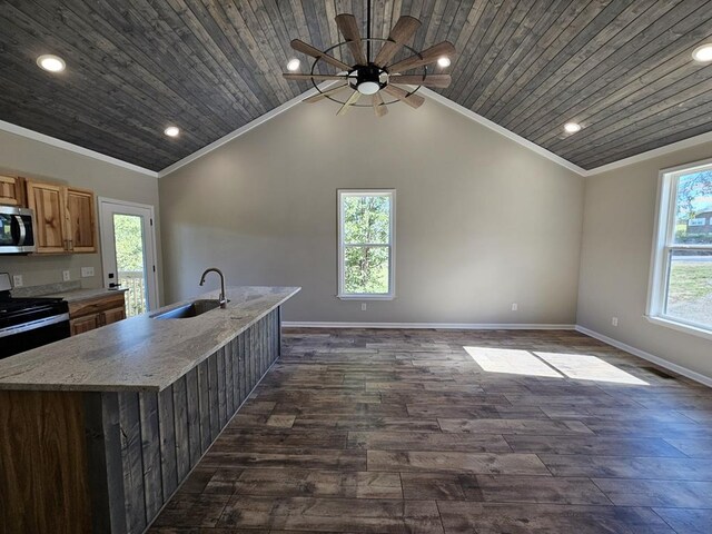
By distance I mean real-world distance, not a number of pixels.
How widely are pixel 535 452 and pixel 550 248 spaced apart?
12.4 ft

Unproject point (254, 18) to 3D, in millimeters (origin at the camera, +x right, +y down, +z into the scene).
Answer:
(-977, -2386, 3010)

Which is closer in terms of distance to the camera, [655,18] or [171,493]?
[171,493]

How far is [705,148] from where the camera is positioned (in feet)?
10.6

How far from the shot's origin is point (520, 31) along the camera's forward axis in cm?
298

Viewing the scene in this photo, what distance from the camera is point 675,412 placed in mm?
2682

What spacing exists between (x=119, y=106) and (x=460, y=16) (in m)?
3.68

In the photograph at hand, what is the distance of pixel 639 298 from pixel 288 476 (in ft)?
15.1

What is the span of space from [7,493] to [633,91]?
5.29m

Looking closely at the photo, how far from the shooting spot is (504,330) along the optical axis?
5098mm

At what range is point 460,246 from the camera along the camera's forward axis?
201 inches

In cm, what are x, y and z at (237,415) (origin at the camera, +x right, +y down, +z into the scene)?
(-99, 124, 263)

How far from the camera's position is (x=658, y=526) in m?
1.62

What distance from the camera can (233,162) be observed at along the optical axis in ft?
16.8

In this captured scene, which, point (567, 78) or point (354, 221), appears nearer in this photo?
point (567, 78)

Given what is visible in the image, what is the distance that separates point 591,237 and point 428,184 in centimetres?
261

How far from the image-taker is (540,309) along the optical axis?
16.9 ft

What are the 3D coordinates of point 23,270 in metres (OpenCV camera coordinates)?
(-3.45, 0.04, 3.26)

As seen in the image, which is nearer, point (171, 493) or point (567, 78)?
point (171, 493)

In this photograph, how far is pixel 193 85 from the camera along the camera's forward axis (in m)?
3.56

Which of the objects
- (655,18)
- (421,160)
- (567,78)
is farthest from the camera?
(421,160)

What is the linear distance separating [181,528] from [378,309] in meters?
3.93

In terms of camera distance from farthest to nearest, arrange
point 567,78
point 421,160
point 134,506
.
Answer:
1. point 421,160
2. point 567,78
3. point 134,506
